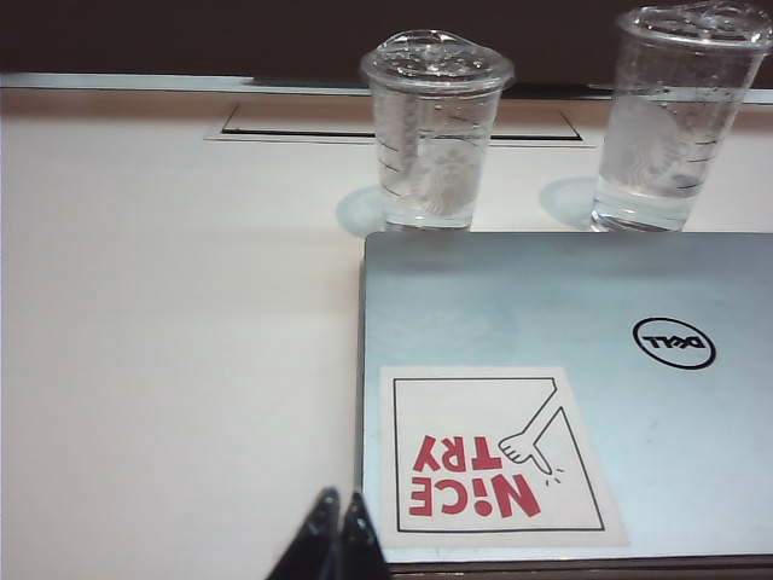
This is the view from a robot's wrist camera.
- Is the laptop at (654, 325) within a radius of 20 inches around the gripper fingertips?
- Yes
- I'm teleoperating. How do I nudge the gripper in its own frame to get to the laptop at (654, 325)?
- 5.9 inches right, 3.3 inches down, 7.6 inches forward
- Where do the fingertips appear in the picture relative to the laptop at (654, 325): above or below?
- Below
